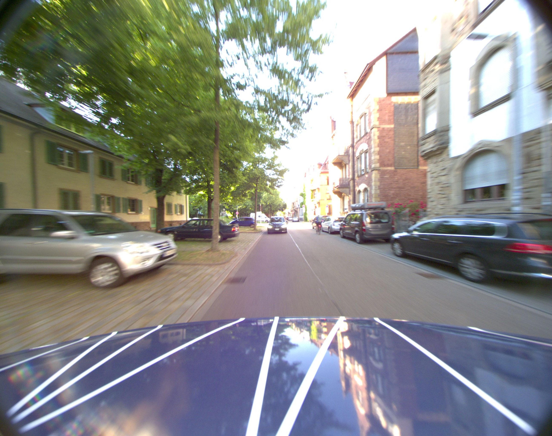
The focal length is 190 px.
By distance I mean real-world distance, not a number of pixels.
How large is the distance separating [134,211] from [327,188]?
36602mm

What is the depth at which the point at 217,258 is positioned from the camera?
7.22 m

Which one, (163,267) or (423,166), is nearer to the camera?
(163,267)

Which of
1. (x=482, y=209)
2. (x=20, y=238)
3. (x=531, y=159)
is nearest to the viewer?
(x=20, y=238)

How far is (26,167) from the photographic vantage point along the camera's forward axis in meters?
10.4

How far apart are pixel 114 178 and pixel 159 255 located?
16095 millimetres

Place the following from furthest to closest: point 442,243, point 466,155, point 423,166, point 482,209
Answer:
point 423,166, point 466,155, point 482,209, point 442,243

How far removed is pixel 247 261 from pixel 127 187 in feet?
53.9

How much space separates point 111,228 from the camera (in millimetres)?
4929

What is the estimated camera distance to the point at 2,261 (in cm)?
385

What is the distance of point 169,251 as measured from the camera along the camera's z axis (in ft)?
16.6

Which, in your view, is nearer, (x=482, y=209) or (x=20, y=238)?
(x=20, y=238)

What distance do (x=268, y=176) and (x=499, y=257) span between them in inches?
627

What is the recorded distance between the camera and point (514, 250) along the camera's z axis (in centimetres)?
362

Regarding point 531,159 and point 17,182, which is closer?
point 531,159

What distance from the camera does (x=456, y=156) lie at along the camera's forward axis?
8.73 m

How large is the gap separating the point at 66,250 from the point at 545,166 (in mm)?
12649

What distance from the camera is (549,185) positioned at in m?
5.75

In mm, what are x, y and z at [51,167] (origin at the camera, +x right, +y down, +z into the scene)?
(-13419, -3125, 11548)

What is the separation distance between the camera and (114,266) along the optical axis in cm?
390

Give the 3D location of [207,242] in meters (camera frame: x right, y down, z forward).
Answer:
(-4.39, 1.41, 12.29)

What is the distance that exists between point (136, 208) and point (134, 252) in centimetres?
1774

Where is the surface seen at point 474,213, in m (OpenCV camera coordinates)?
(8.13, -0.26, 7.97)
